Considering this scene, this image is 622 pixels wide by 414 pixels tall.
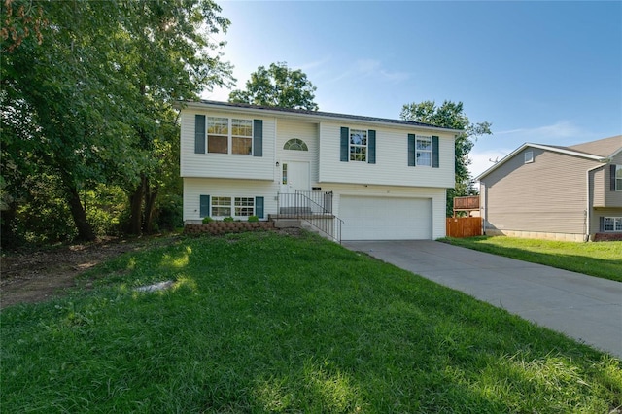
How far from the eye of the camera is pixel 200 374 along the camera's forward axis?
231cm

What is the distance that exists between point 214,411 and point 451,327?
252 cm

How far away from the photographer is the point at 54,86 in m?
5.44

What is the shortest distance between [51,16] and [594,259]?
50.6ft

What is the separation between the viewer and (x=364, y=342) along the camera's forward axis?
9.44 feet

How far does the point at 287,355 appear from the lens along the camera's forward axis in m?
2.66

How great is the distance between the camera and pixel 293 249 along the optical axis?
6.93 m

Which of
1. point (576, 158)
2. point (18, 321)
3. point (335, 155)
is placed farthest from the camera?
point (576, 158)

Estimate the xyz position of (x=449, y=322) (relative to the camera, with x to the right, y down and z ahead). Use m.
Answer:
(1.63, 1.35, 3.38)

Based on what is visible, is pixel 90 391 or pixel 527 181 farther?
pixel 527 181

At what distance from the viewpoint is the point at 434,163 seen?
12.9 m

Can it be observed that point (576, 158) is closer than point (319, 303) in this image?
No

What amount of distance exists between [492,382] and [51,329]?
13.9 feet

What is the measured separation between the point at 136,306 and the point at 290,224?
6.81 metres

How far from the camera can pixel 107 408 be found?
6.52 feet

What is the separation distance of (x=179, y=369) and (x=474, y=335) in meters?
2.91

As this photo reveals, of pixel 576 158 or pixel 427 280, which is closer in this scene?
pixel 427 280

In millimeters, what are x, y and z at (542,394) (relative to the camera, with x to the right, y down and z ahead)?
(1794, 1448, 2223)

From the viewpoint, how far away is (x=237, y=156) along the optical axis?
10711 millimetres

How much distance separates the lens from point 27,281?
601 centimetres

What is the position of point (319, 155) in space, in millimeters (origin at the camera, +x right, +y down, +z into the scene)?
(334, -2102, 11609)

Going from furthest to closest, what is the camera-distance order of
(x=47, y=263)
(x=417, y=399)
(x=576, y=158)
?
1. (x=576, y=158)
2. (x=47, y=263)
3. (x=417, y=399)

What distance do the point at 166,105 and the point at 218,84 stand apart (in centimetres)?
330
